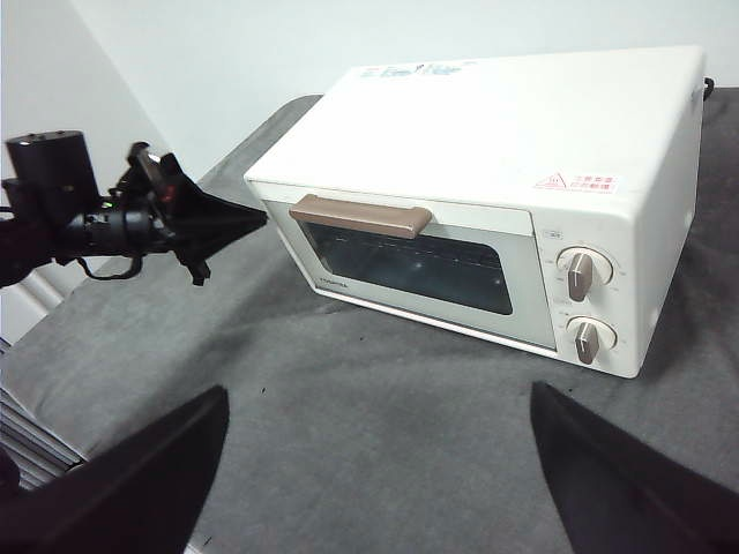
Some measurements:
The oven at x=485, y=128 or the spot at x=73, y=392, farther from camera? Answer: the spot at x=73, y=392
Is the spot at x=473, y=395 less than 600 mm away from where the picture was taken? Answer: yes
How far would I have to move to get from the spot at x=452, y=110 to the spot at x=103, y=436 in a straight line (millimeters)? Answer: approximately 532 mm
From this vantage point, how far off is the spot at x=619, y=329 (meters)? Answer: approximately 0.387 m
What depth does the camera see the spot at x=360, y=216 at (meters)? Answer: approximately 0.429 m
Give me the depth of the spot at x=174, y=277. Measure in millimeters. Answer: approximately 799 mm
